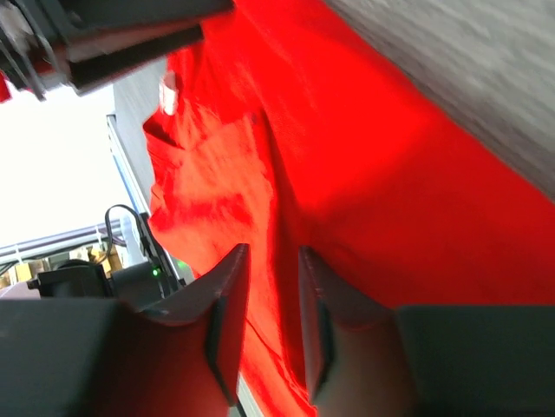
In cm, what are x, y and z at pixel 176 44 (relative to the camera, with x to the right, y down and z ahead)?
(-5.7, -9.2, 18.9)

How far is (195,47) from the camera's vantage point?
19.9 centimetres

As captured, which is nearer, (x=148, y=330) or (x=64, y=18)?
(x=148, y=330)

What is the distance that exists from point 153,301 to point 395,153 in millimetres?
396

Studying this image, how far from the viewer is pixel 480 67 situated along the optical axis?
0.270 ft

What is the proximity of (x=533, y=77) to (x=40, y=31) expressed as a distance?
0.139m

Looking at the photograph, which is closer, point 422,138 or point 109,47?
point 422,138

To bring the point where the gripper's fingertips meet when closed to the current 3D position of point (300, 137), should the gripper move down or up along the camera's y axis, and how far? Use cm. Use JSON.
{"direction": "up", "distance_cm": 4.5}

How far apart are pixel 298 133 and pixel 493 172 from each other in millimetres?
71

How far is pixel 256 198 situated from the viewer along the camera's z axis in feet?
0.547

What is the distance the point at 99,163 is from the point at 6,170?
142mm

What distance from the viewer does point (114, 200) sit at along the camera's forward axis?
2.406 ft

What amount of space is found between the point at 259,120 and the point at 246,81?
2.2cm

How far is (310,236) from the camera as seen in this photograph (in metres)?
0.142

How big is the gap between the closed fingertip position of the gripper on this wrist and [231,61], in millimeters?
94

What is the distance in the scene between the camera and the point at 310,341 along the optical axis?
0.090m

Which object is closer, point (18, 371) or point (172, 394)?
point (18, 371)

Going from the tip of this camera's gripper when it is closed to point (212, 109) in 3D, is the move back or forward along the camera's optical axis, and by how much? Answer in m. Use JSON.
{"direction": "forward", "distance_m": 0.047}

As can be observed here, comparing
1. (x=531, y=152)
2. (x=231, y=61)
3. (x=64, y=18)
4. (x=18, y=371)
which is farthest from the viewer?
(x=231, y=61)

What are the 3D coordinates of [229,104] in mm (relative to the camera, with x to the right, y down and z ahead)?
(-26, -55, 179)

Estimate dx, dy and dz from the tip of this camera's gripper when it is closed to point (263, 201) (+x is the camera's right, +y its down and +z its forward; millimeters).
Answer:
(-5, -21, 11)

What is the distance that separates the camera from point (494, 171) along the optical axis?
0.268 feet

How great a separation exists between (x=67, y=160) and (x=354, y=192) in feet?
2.103

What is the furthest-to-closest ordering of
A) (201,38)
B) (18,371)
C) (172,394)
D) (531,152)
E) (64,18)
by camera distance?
(201,38) → (64,18) → (531,152) → (172,394) → (18,371)

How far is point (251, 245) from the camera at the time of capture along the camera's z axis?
0.596 ft

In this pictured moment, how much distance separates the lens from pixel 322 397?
0.079m

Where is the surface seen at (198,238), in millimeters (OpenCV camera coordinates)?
(-55, 21, 233)
